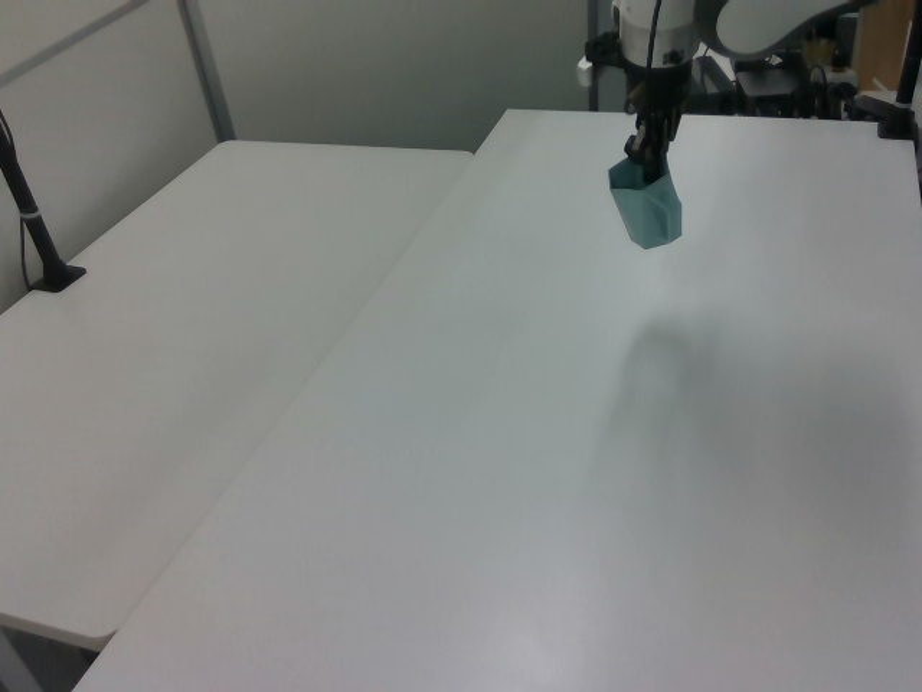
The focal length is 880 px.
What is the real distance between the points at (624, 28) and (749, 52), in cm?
17.2
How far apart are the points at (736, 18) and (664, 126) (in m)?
0.235
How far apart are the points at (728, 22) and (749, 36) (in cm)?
2.6
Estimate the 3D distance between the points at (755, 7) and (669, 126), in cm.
26.9
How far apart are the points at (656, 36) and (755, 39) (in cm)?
13.8
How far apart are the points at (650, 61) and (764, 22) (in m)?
0.168
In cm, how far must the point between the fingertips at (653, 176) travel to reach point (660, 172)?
1.1
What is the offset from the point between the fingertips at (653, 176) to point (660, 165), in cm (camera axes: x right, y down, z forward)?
0.6, -1.2, -1.5
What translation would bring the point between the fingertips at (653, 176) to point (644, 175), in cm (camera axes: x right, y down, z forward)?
-1.5, 0.1, -1.5
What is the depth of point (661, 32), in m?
0.958
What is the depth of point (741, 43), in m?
0.858
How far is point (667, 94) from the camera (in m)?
1.023
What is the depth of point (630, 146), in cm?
106.3
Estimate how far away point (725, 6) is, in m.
0.839
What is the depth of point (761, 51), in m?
0.866
